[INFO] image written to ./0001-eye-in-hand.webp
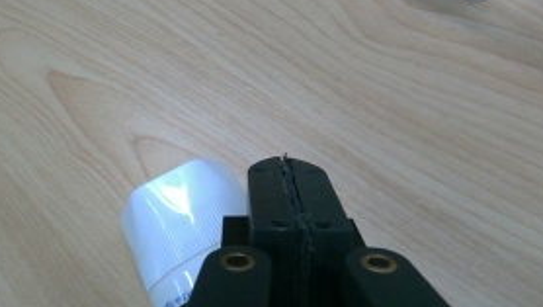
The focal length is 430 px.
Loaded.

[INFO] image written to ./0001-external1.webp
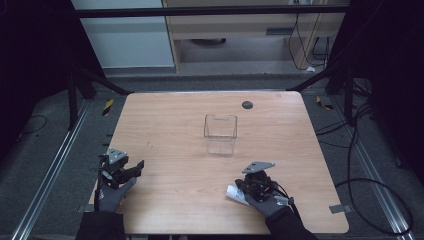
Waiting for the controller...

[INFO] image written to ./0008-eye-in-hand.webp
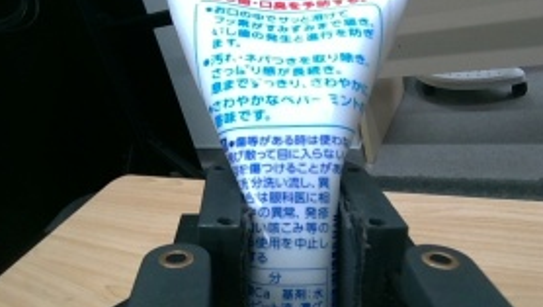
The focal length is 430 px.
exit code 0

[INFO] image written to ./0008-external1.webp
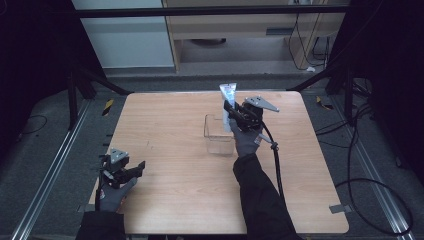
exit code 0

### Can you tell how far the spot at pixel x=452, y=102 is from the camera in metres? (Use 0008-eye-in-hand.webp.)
1.800m

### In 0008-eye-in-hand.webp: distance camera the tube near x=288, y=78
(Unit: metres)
0.088m

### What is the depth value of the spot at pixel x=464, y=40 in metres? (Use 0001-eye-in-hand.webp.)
0.175m

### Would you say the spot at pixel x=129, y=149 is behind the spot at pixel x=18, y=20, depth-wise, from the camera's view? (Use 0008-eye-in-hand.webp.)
yes

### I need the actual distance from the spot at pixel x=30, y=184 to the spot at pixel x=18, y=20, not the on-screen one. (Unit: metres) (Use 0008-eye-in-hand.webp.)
0.473m

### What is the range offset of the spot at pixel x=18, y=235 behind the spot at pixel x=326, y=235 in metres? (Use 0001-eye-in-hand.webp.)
0.072m

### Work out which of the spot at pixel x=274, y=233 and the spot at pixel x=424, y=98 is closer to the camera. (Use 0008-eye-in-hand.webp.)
the spot at pixel x=274, y=233

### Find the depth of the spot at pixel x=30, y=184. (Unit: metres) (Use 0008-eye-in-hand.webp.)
1.210m

